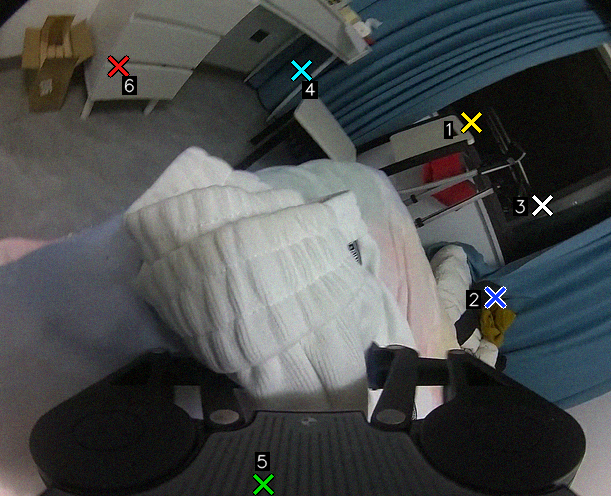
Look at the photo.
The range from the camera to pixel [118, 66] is 0.6 m.
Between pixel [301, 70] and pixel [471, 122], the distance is 1.2 m.
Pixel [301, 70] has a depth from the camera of 1.6 m.
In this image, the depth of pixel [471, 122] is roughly 1.4 m.
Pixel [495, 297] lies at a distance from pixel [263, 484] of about 1.7 m.
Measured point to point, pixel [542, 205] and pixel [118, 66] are 2.3 m apart.
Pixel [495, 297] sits 1.3 m from the camera.
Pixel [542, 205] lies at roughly 1.4 m from the camera.
